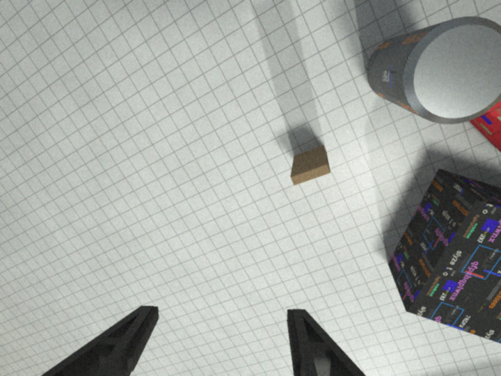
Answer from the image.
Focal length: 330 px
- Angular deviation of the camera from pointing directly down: 23°
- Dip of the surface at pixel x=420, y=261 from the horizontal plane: 90°
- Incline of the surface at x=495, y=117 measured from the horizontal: 35°
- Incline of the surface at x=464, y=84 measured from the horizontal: 0°
